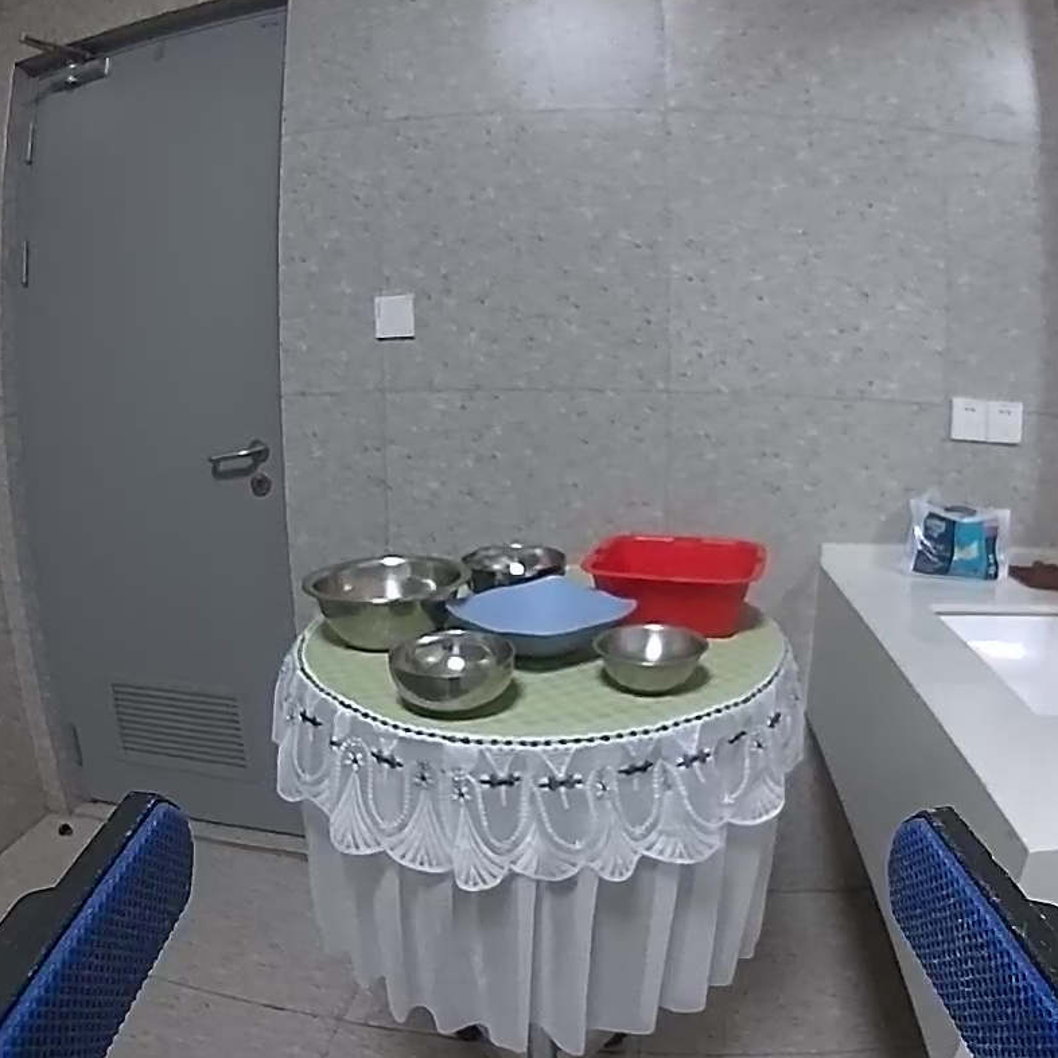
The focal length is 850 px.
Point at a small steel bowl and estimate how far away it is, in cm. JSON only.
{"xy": [642, 657], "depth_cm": 86.2}
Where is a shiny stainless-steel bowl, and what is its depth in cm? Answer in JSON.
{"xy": [455, 669], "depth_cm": 83.7}
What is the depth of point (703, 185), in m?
1.451
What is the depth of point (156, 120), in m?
1.576
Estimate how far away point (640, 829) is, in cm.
75.9
